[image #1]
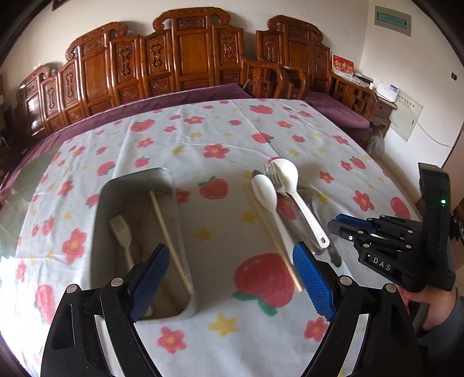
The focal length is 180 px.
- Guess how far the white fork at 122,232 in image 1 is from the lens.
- 225 mm
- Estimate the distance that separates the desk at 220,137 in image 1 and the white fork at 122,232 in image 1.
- 306 mm
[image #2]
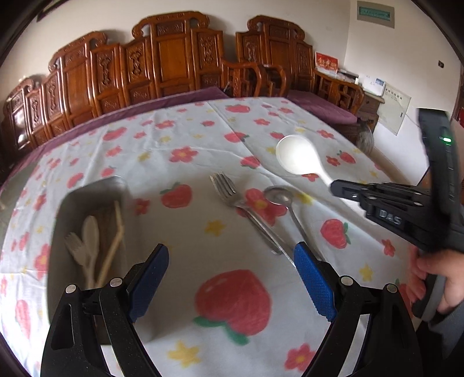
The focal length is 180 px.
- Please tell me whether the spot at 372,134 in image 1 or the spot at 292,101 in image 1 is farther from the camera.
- The spot at 372,134 in image 1
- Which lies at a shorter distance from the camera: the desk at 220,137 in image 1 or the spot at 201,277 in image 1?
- The spot at 201,277 in image 1
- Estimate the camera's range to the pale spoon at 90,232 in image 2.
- 183 mm
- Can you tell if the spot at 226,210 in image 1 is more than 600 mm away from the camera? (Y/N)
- N
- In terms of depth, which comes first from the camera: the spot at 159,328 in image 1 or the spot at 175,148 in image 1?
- The spot at 159,328 in image 1
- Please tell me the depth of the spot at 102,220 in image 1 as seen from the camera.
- 209 mm
